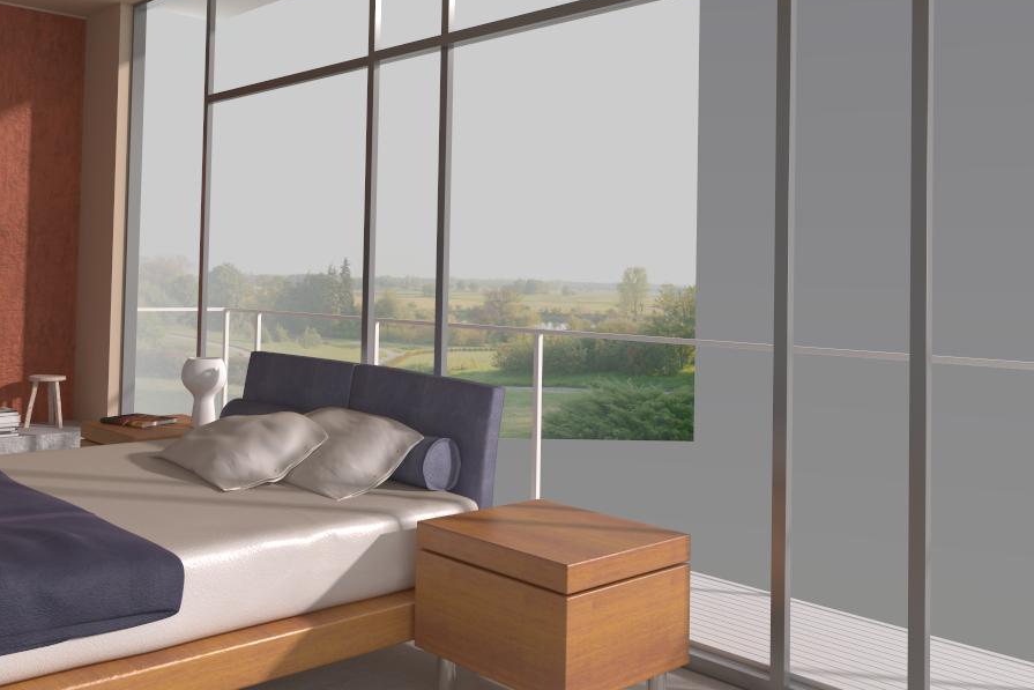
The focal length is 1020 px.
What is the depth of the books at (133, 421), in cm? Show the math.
Endpoints: (101, 418), (175, 423)
Physical span ≈ 37.6 cm
Apparent span = √((175 - 101)² + (423 - 418)²) = 74 px
Depth = focal length · physical span / apparent span = 1020 · 37.6 / 74 = 518.3 cm
